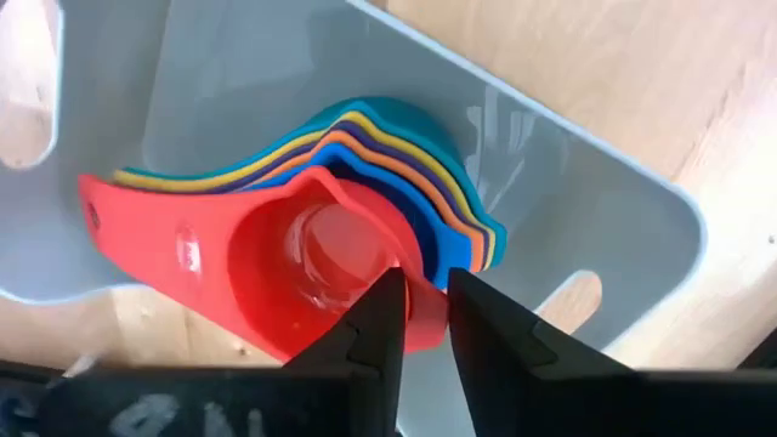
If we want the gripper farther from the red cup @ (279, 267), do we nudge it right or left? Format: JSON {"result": "right"}
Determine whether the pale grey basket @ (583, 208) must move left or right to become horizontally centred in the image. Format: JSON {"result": "left"}
